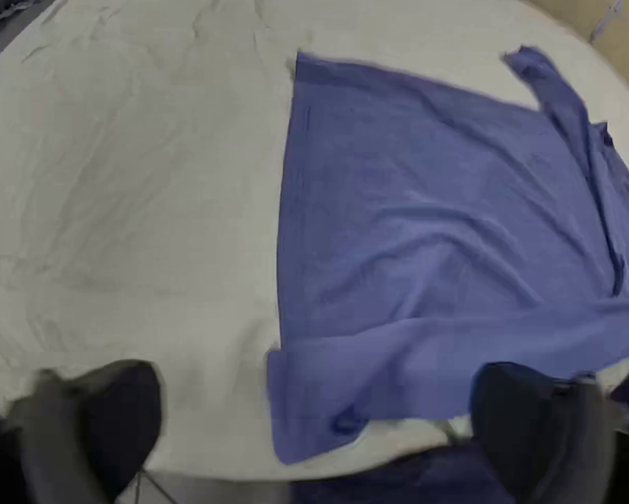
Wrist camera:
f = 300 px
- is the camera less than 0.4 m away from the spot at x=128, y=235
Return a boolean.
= true
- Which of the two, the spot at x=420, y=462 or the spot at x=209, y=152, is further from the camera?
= spot at x=209, y=152
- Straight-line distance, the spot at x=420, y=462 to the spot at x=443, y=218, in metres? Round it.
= 0.19
